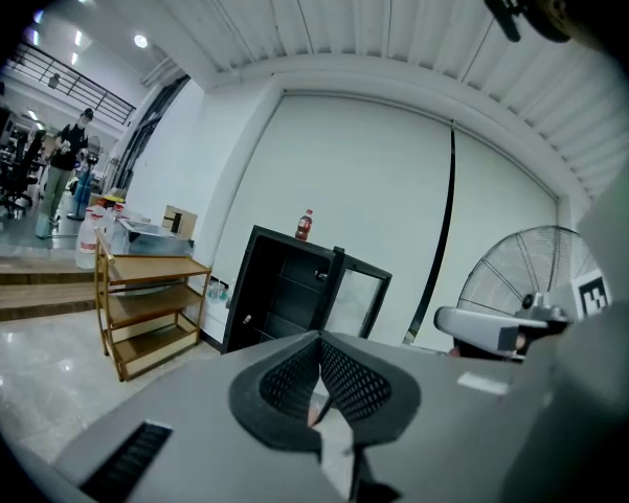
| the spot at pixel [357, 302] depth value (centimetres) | 72.0 |
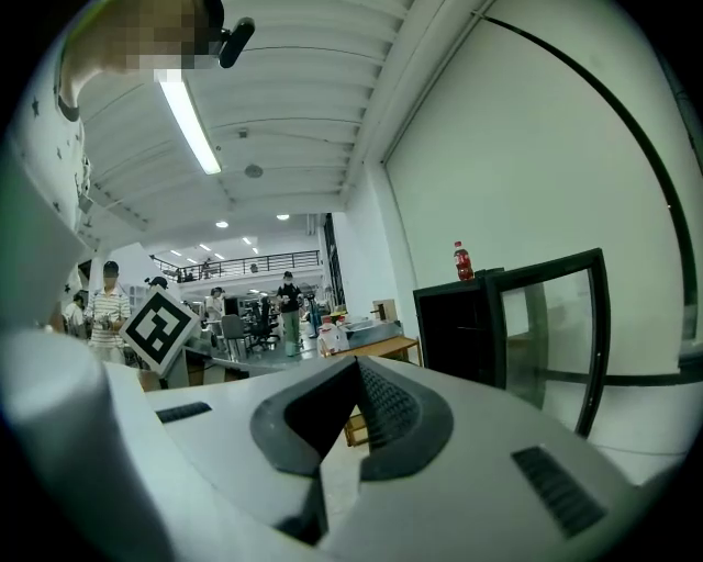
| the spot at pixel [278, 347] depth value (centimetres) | 324.2 |
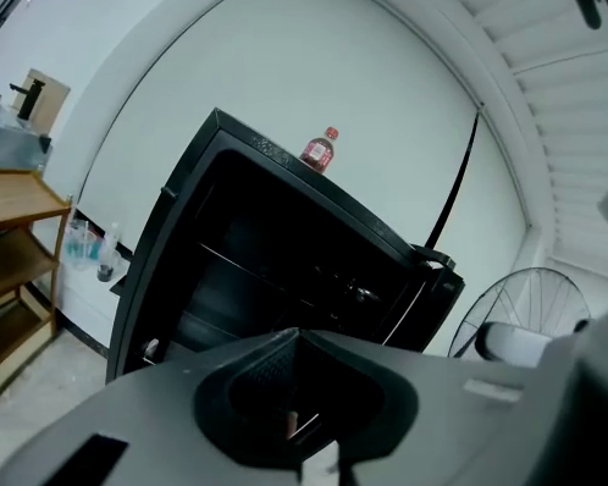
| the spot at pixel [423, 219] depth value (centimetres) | 95.5 |
